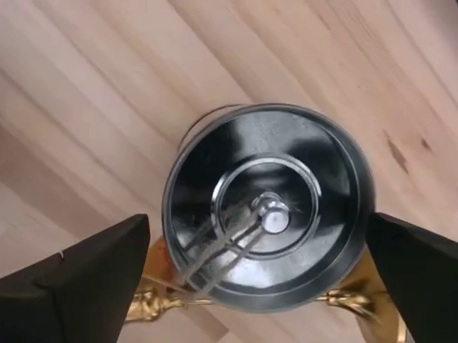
Getting the fingertips onto the round metal tin @ (268, 206) requires moving 0.1 inches to the right, 0.3 inches up and 0.1 inches back.
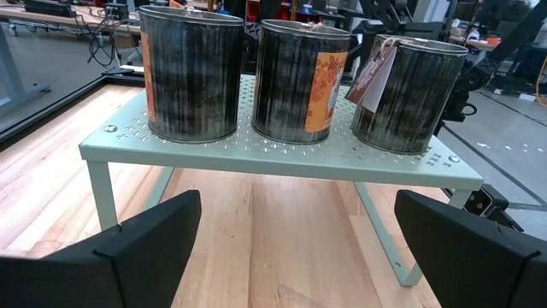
Getting the fingertips onto the paper tag requires moving 1.1 inches to the right, 1.1 inches up and 5.2 inches forward.
